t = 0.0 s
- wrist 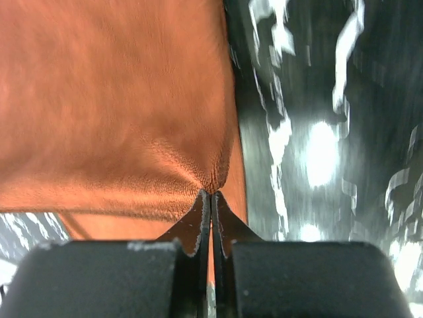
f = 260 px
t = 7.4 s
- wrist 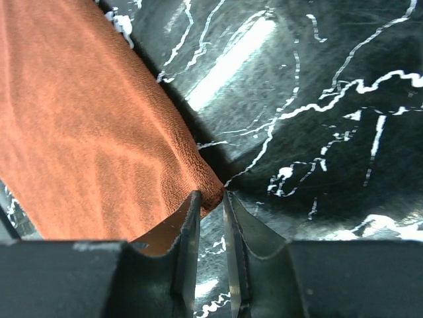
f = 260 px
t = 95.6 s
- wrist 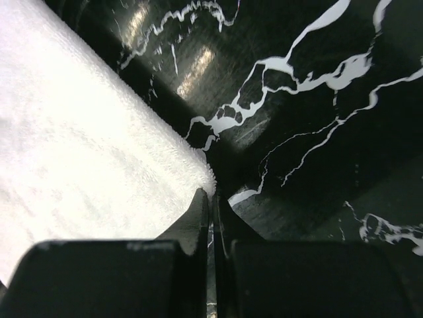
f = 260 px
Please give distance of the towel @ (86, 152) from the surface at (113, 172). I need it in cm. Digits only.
2.7
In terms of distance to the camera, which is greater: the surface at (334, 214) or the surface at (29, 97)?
surface at (29, 97)
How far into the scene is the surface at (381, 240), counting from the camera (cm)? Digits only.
14.3
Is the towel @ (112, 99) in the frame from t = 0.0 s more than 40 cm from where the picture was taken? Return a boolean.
false
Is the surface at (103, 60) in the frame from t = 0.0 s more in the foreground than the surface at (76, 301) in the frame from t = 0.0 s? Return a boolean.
false
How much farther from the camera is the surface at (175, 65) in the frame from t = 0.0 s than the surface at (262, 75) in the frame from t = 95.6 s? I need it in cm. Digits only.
5.0
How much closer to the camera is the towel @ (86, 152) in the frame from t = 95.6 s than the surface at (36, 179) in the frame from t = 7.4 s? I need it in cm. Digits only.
7.6
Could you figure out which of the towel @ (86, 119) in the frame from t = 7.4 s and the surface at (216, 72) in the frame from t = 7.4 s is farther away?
towel @ (86, 119) in the frame from t = 7.4 s
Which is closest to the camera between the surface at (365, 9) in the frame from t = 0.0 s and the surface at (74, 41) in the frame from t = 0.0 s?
surface at (365, 9) in the frame from t = 0.0 s
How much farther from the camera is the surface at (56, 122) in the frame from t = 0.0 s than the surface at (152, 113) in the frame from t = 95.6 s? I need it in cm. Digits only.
8.9
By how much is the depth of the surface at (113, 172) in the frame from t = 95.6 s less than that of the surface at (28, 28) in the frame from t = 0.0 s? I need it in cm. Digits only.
3.3
